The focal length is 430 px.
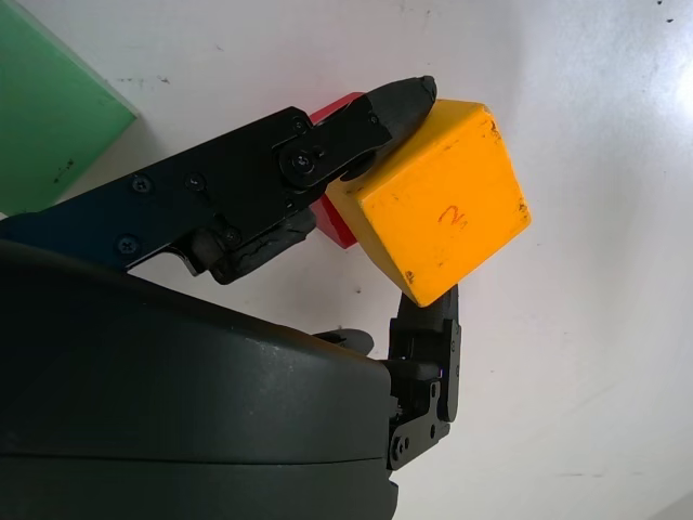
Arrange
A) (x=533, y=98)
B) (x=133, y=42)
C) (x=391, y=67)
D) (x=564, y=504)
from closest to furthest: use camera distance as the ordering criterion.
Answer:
(x=133, y=42)
(x=391, y=67)
(x=533, y=98)
(x=564, y=504)

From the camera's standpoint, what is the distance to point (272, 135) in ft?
0.290

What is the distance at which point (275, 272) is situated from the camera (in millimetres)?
226

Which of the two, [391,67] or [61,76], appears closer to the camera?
[61,76]

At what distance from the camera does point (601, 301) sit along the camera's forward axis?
1.206 ft

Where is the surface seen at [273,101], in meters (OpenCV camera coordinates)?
(-0.037, -0.072, 0.192)

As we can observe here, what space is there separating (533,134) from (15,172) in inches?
10.17

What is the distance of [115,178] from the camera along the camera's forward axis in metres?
0.176

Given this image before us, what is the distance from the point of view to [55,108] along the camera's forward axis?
0.121 meters

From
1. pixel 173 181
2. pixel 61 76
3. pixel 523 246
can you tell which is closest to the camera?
pixel 173 181

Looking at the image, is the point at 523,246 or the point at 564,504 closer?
the point at 523,246

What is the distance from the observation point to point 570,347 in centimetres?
37.4

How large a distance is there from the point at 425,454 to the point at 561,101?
0.914 feet

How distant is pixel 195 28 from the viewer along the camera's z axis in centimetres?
16.9

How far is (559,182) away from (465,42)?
0.123 meters

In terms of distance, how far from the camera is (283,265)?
0.744 ft

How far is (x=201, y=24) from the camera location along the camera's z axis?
0.170m

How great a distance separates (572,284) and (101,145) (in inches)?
13.09

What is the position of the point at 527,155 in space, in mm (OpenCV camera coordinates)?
(109, -67, 269)

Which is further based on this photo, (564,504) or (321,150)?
(564,504)

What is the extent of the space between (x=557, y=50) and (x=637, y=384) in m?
0.380

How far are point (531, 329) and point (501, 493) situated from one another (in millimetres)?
192

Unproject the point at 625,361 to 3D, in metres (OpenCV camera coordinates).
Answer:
(0.273, 0.101, 0.427)
